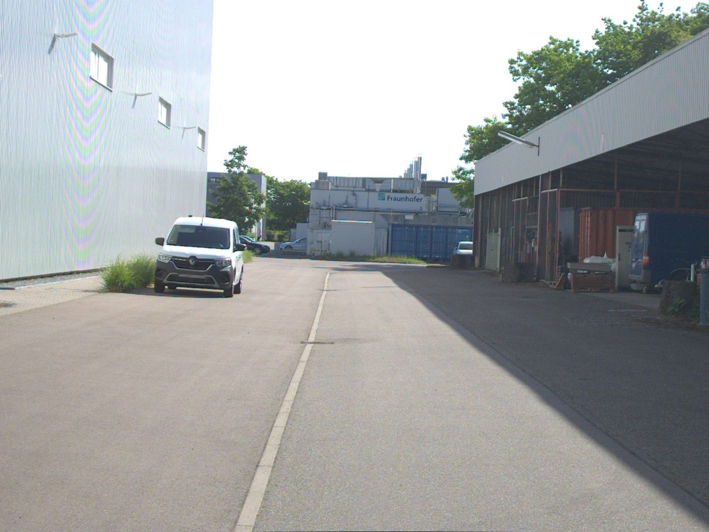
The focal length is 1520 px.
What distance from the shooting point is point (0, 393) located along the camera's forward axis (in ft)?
43.1

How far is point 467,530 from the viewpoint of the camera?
805cm

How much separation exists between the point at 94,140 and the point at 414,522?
34573 millimetres

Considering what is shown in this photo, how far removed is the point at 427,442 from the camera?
37.4ft

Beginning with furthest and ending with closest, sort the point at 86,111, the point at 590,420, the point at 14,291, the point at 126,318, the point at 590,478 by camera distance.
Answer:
the point at 86,111 > the point at 14,291 > the point at 126,318 > the point at 590,420 > the point at 590,478

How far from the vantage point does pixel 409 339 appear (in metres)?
23.2

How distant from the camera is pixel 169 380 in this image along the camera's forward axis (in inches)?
600

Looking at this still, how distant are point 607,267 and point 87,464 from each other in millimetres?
35490

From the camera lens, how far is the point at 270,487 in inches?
368

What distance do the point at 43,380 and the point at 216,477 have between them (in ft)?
17.8

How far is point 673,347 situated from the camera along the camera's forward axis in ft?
70.6

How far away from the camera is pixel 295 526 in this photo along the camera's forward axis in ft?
26.6

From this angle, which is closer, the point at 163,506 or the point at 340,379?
the point at 163,506

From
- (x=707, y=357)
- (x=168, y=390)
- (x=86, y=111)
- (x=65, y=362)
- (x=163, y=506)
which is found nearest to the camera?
(x=163, y=506)

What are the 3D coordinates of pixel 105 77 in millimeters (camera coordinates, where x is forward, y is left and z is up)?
(42820, 7021, 5266)

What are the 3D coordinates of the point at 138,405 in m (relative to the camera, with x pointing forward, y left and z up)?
(12.91, 1.84, -1.17)

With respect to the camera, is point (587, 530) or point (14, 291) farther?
point (14, 291)

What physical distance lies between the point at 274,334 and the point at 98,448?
44.2 ft

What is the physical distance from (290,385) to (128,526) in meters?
8.02

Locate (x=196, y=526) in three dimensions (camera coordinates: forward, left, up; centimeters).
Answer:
(800, 83, -136)

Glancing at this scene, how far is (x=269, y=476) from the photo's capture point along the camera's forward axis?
382 inches

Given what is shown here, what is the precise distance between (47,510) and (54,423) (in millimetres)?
3348

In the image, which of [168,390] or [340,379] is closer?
[168,390]
